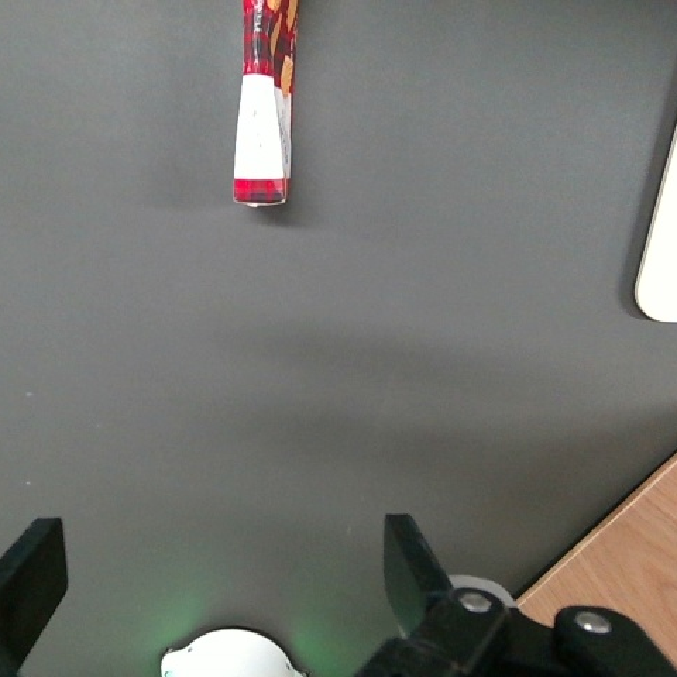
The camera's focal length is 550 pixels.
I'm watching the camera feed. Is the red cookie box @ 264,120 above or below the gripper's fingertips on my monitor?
The red cookie box @ 264,120 appears above the gripper's fingertips in the 2D image.

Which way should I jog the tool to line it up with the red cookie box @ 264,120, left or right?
Right, I think.

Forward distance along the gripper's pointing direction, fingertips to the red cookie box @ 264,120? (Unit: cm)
Around 27.3 centimetres forward.

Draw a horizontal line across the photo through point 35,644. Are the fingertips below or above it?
The fingertips appear above point 35,644 in the photo.

